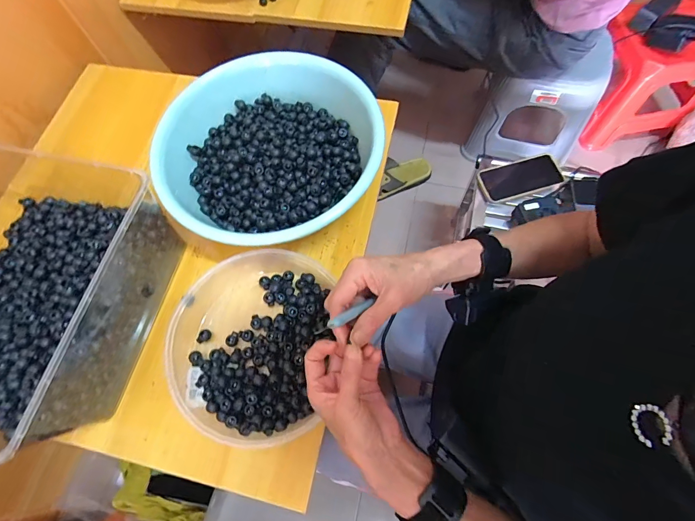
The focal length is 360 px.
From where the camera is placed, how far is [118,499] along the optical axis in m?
0.768

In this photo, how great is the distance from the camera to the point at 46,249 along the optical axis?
1.574ft

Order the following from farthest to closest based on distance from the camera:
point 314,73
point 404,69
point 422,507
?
point 404,69 → point 314,73 → point 422,507

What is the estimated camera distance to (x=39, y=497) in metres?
0.755

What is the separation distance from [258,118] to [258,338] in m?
0.327

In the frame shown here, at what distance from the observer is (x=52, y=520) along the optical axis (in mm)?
746

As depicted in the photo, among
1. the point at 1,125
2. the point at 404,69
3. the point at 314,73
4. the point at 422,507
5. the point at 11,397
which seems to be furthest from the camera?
the point at 404,69

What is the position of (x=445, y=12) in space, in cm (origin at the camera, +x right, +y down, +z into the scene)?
(20.4, -51.9, 74.6)

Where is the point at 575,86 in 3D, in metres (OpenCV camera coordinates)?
(0.543, -0.415, 0.852)

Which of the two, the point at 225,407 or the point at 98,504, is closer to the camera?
the point at 225,407

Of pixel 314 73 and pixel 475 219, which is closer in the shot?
pixel 314 73

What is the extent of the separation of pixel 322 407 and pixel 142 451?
25.8 centimetres

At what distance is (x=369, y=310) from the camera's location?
31.5 cm

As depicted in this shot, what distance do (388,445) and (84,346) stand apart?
327mm

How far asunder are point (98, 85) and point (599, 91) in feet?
3.534

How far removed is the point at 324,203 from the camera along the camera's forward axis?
0.471 m

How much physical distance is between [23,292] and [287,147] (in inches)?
15.19

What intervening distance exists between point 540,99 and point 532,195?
0.334 m

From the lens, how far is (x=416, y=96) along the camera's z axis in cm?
129.8

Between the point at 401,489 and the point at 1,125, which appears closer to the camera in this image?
the point at 401,489

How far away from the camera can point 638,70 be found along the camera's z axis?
0.930m

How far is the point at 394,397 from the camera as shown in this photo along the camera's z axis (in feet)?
1.602

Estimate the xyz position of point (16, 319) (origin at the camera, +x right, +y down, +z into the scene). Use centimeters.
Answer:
(-40.2, 7.2, 43.4)
